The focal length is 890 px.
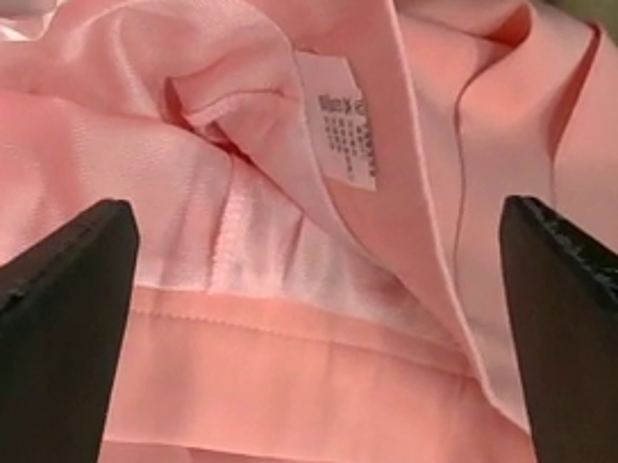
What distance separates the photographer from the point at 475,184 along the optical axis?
347mm

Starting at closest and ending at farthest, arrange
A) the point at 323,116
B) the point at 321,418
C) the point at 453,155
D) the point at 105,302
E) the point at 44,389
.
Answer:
the point at 44,389, the point at 105,302, the point at 323,116, the point at 321,418, the point at 453,155

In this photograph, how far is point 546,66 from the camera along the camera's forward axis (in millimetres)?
370

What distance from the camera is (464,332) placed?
0.866 feet

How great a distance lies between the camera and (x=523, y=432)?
325mm

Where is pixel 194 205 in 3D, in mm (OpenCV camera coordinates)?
(-37, -9, 290)

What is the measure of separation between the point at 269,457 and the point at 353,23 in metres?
0.139

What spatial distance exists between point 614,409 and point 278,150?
0.203 m

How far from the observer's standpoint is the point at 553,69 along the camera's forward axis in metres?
0.372

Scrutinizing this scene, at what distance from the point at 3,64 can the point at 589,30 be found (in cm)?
24.9

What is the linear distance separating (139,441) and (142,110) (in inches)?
4.03

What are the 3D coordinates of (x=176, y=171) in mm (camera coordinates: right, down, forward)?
(-43, -20, 289)

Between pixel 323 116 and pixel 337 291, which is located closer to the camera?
pixel 323 116

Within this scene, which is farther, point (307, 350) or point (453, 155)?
point (453, 155)

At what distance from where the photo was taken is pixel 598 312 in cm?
10.0

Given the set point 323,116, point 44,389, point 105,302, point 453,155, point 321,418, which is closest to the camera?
point 44,389

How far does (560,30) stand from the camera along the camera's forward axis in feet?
1.207

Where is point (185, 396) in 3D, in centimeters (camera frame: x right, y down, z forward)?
(-3.7, 4.9, 27.6)

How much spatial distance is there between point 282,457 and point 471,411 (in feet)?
0.252

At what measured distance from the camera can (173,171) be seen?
0.289 metres

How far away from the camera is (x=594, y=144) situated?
1.244ft

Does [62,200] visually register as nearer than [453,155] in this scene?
Yes

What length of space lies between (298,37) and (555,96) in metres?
0.162
